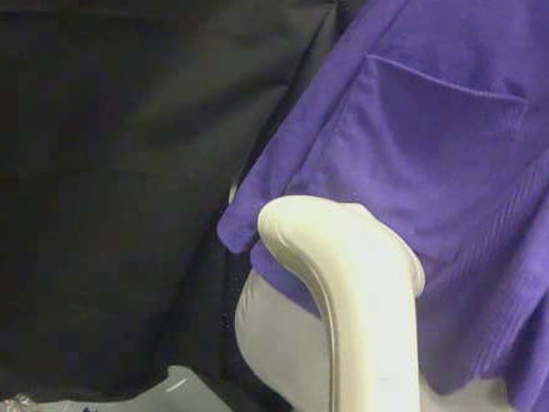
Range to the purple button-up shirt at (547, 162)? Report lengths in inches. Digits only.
8.0
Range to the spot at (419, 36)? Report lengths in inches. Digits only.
10.4
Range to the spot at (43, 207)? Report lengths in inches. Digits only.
28.5
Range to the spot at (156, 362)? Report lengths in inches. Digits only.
41.5
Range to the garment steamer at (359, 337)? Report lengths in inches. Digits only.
4.6
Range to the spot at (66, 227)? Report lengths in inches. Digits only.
30.3
